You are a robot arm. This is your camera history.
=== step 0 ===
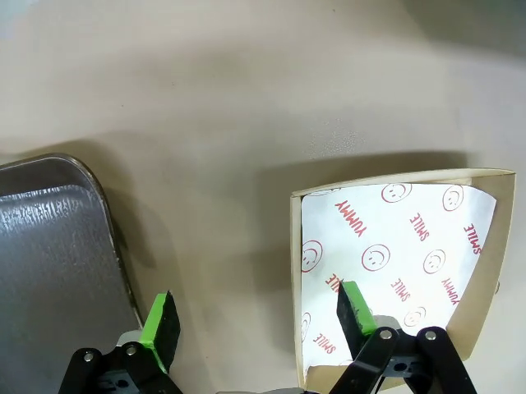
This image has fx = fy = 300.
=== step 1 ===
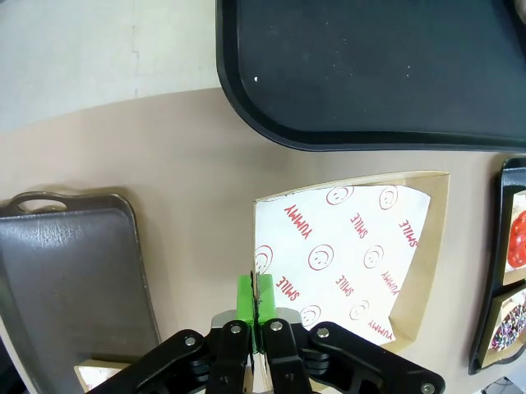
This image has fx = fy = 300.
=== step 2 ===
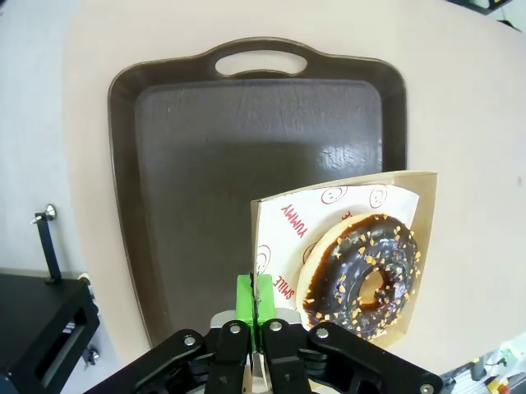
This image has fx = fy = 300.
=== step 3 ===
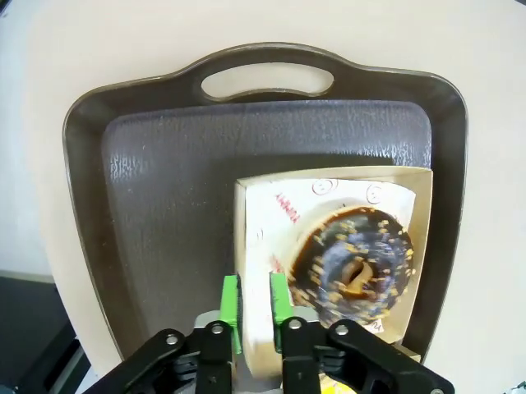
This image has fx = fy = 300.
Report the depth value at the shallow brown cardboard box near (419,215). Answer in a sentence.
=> The camera is 195 millimeters from the shallow brown cardboard box near (419,215).
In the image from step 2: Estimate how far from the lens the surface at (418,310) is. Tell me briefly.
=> Roughly 357 millimeters from the viewpoint.
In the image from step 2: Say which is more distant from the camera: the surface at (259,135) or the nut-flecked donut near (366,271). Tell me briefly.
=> Looks like the surface at (259,135).
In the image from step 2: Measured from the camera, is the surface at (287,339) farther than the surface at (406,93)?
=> No.
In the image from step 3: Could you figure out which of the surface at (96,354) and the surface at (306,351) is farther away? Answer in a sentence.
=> The surface at (96,354) is further away.
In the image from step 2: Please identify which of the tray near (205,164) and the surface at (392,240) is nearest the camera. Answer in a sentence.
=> The surface at (392,240) sits closer.
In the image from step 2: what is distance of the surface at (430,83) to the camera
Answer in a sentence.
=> I'd estimate 287 millimeters.
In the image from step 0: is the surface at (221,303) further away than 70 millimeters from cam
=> Yes.
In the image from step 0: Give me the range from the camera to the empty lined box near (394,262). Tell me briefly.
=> Maybe 164 millimeters.
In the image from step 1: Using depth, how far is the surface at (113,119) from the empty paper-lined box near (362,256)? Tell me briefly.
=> Around 303 millimeters.
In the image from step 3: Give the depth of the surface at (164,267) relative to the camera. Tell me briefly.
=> About 224 millimeters.
